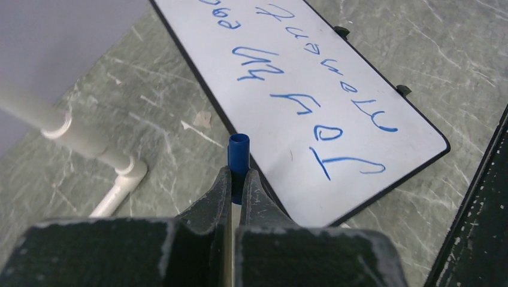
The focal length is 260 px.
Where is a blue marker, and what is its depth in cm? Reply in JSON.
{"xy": [238, 147], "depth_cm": 13.3}
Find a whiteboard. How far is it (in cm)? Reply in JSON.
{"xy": [344, 140], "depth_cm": 27.7}
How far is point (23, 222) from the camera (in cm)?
43.7
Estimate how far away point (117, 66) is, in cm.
54.4
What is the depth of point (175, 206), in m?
0.41
